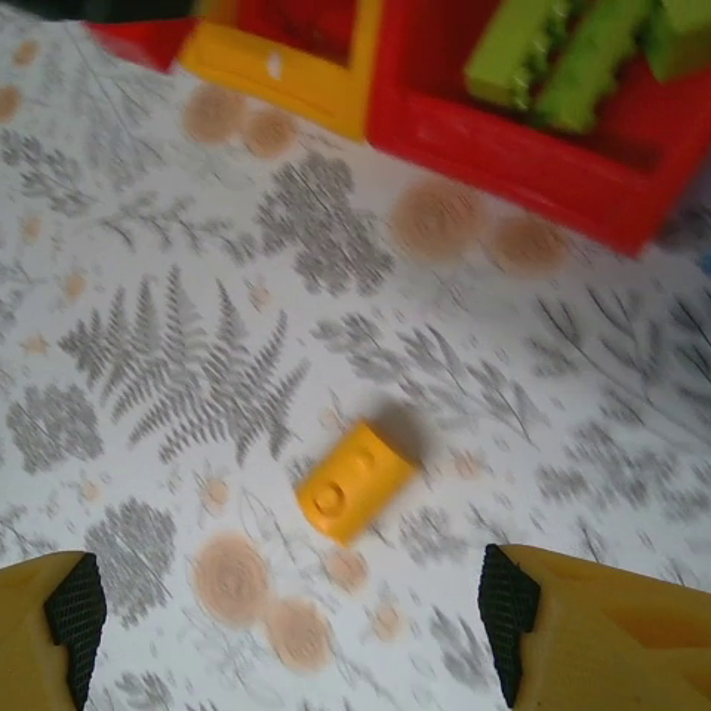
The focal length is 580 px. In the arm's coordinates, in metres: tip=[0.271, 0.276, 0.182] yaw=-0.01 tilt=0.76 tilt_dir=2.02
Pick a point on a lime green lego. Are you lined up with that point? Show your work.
Lime green lego: at (600, 43)
Going straight down, the gripper lands at: (443, 521)
Gap right in the image ≈ 0.080 m
Gap up in the image ≈ 0.179 m
Image right, in the arm's axes = (cos(yaw), sin(yaw)) = (cos(-0.01), sin(-0.01)) = (1.000, -0.010)
Image up, in the arm's axes = (-sin(yaw), cos(yaw)) = (0.010, 1.000)
Move = gap right × image right + gap up × image up = 0.080 × (1.000, -0.010) + 0.179 × (0.010, 1.000) = (0.082, 0.178) m
New position = tip + move = (0.271, 0.276) + (0.082, 0.178) = (0.353, 0.454) m
Distance to move = √(0.082² + 0.178²) = 0.196 m
Lined up (within 0.02 m)? 0.196 ≥ 0.02, so no
